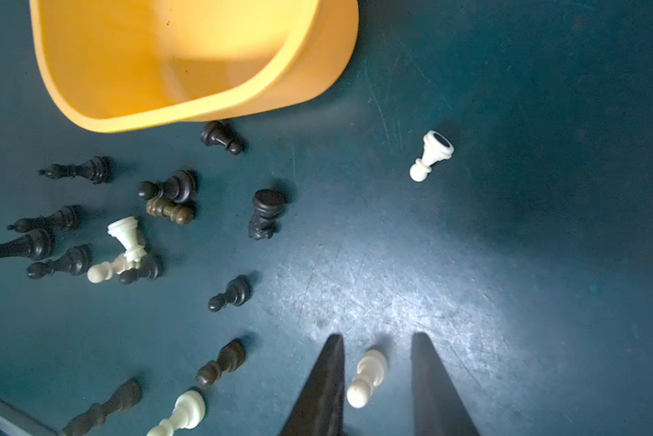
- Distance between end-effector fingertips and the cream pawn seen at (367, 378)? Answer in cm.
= 8.6
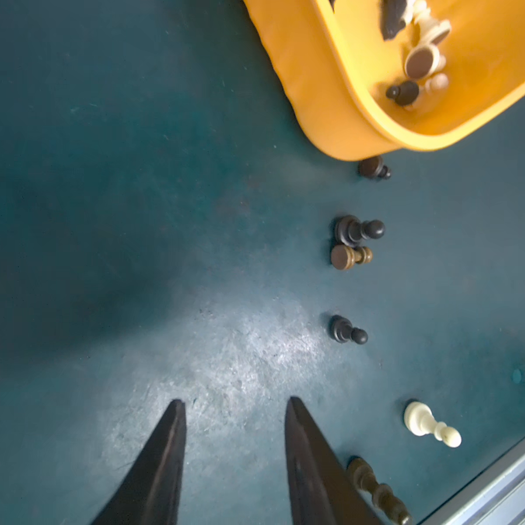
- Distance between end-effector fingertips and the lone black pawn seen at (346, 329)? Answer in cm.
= 12.1
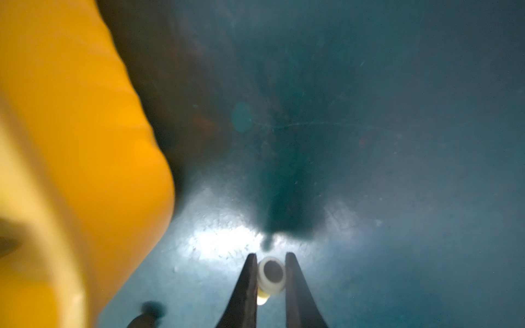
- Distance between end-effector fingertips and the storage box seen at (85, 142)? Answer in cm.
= 8.9
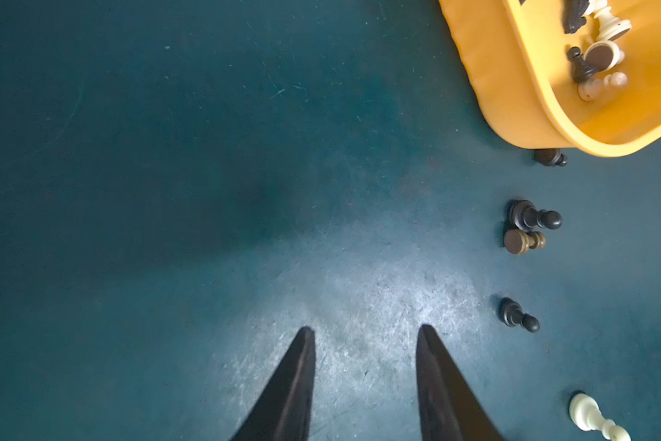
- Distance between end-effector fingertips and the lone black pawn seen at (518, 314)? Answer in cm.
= 15.1
